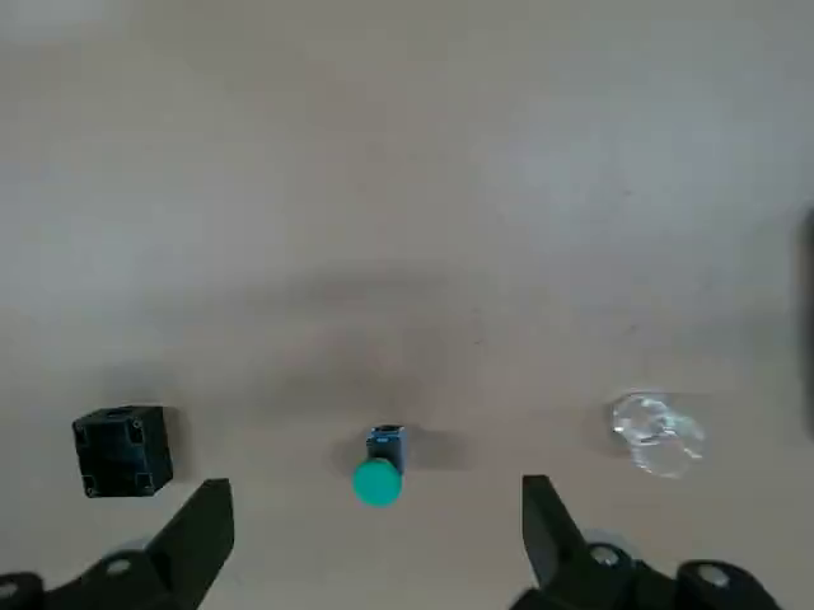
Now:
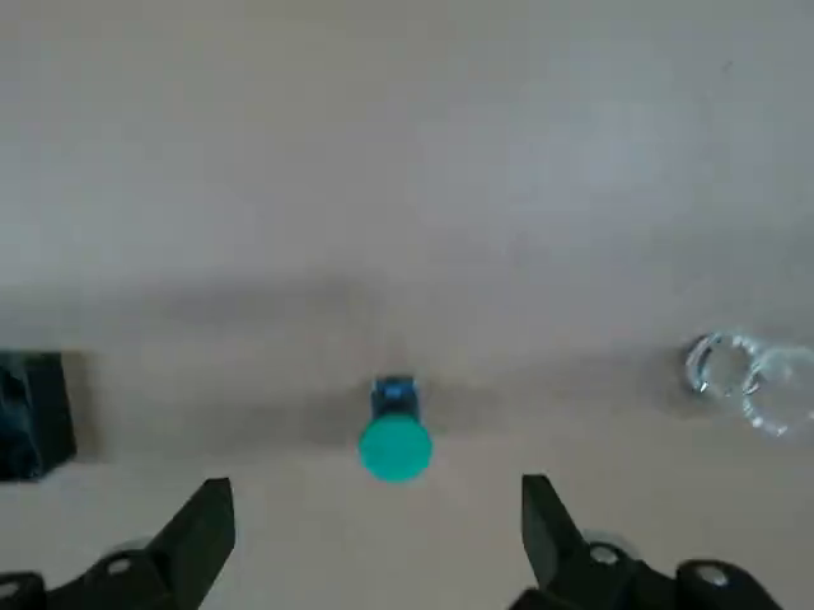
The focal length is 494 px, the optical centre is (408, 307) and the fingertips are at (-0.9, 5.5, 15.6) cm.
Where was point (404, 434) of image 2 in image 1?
[382, 475]
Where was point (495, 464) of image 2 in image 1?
[463, 497]
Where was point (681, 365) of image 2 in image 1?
[609, 417]
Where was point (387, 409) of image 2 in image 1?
[376, 454]
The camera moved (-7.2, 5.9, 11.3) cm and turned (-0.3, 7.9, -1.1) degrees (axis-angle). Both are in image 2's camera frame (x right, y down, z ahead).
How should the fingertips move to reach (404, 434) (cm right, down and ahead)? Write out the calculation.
Same point in image 1: (382, 475)
Lens distortion: small
With the camera's turn undone = (382, 475) rotated by (0.3, -7.9, 1.1) degrees = (310, 474)
Disparity in x = 310 − 404 = -94 px
Pixels from centre = 310 − 408 = -98 px
Depth = (focal length × move right − pixels from centre × move ahead) / disparity = (494 × (-7.2) − (-98) × 11.3) / (-94) = (-3556.8 − (-1107.4)) / (-94) = -2449.4 / (-94) = 26.1 cm
Right of the camera = (x − centre x) × depth / focal length = (404 − 408) × 26.1 / 494 = -0.2 cm
Down from the camera = (y − centre y) × depth / focal length = (434 − 307) × 26.1 / 494 = 6.7 cm
Offset = (right, down, depth) − fingertips = (-0.2, 6.7, 26.1) − (-0.9, 5.5, 15.6) = (0.7, 1.2, 10.5) cm
Is that point where the fingertips would close? no
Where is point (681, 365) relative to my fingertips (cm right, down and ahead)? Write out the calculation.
Same point in image 1: (609, 417)
Lens distortion: small
With the camera's turn undone = (609, 417) rotated by (0.3, -7.9, 1.1) degrees = (531, 413)
Disparity in x = 531 − 681 = -150 px
Pixels from centre = 531 − 408 = 123 px
Depth = (focal length × move right − pixels from centre × move ahead) / disparity = (494 × (-7.2) − 123 × 11.3) / (-150) = (-3556.8 − 1389.9) / (-150) = -4946.7 / (-150) = 33.0 cm
Right of the camera ≈ 18.4 cm
Down from the camera ≈ 3.9 cm
Offset = (right, down, depth) − fingertips = (18.4, 3.9, 33.0) − (-0.9, 5.5, 15.6) = (19.3, -1.6, 17.4) cm
Is that point where the fingertips would close? no
